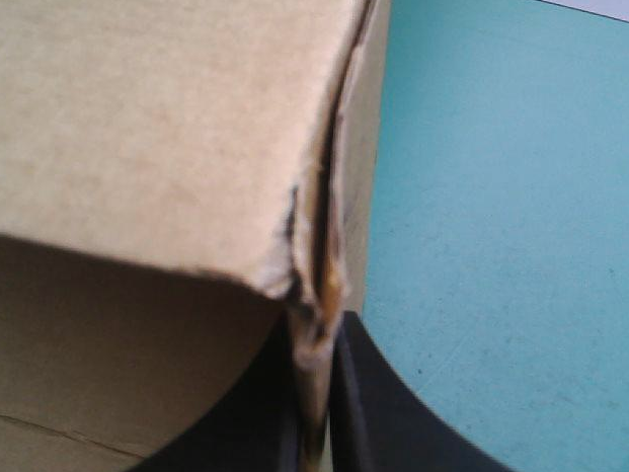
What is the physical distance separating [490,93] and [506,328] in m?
0.168

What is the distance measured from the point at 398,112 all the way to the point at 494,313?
146mm

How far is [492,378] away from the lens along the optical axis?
0.804ft

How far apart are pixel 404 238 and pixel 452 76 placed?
13.8cm

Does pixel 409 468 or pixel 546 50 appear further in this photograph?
pixel 546 50

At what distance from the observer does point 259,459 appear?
6.5cm

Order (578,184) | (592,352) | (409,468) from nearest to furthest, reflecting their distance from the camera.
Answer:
(409,468)
(592,352)
(578,184)

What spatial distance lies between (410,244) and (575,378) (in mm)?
102

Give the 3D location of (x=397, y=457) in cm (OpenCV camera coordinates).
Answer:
(1.1, 2.8, 6.6)

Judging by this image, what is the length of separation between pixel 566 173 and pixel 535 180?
2.1 centimetres

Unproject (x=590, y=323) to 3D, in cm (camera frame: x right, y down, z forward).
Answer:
(13.9, 4.4, 25.7)

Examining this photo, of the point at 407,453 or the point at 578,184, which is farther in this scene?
the point at 578,184

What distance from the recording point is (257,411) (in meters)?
0.078

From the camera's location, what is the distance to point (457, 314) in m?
0.261

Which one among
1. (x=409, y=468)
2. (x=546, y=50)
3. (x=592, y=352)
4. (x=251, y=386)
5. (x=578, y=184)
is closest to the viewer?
(x=409, y=468)

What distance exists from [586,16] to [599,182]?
0.532 ft

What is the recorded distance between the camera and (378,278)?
273mm

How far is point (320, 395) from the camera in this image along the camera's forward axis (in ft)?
0.306

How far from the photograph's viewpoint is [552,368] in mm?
247

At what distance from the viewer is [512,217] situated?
29.0 cm

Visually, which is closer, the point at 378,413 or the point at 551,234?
the point at 378,413

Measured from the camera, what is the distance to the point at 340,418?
0.282 feet

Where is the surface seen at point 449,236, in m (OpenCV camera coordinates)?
(0.076, 0.000, 0.284)
